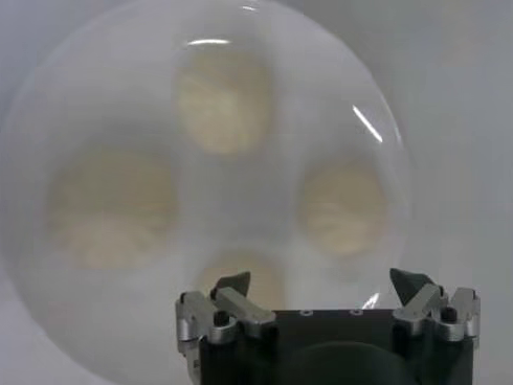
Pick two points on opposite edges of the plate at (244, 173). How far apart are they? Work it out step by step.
Real size ≈ 30.6 cm
Edge pixels: (5, 256), (382, 95)
Size in the image = √((382 - 5)² + (256 - 95)²) = 410 px
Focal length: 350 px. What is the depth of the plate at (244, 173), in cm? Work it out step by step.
Distance from the camera = focal length × real size / size in the image = 350 × 30.6 / 410 = 26.1 cm
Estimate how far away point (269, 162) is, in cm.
29.4
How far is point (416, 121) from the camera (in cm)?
35.1
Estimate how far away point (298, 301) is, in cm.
30.7
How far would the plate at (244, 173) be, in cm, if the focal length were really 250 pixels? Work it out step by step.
Distance from the camera = focal length × real size / size in the image = 250 × 30.6 / 410 = 18.7 cm
